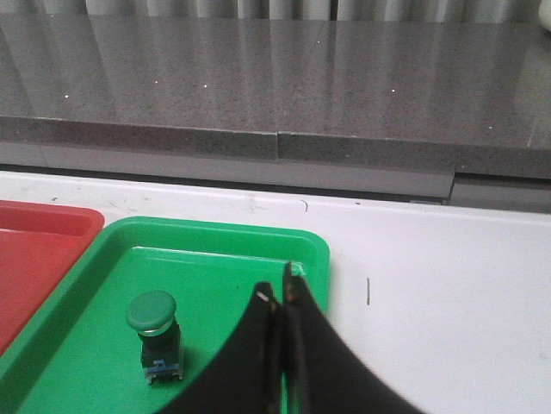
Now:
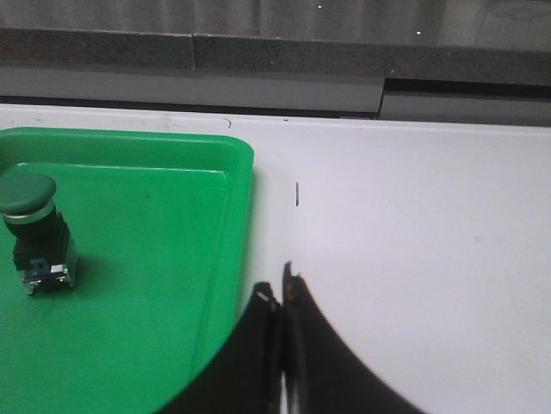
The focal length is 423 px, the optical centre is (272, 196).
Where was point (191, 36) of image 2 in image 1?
[277, 134]
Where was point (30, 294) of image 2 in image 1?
[150, 383]
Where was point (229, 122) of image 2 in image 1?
[306, 205]
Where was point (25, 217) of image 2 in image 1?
[153, 331]
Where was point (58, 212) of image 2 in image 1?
[175, 321]
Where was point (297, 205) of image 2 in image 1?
[368, 305]
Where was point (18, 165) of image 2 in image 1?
[133, 248]
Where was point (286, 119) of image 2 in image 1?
[358, 202]
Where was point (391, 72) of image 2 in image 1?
[461, 168]
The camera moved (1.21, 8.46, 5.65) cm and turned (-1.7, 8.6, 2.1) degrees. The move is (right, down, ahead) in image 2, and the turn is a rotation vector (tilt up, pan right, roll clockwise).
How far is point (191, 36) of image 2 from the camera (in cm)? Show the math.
In image 1: (277, 134)
Lens distortion: small
Corrected for the turn = (277, 134) rotated by (1.7, -8.6, -2.1) degrees = (210, 121)
Parallax in y = 121 − 36 = 85 px
Pixels from centre = 121 − 196 = -75 px
Depth = (focal length × move down − pixels from centre × move ahead) / parallax = (423 × 8.46 − (-75) × 5.65) / 85 = (3578.58 − (-423.75)) / 85 = 4002.33 / 85 = 47.1 cm
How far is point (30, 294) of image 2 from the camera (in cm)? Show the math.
In image 1: (150, 383)
Lens distortion: small
Corrected for the turn = (150, 383) rotated by (1.7, -8.6, -2.1) degrees = (87, 384)
Parallax in y = 384 − 294 = 90 px
Pixels from centre = 384 − 196 = 188 px
Depth = (focal length × move down − pixels from centre × move ahead) / parallax = (423 × 8.46 − 188 × 5.65) / 90 = (3578.58 − 1062.2) / 90 = 2516.38 / 90 = 28.0 cm
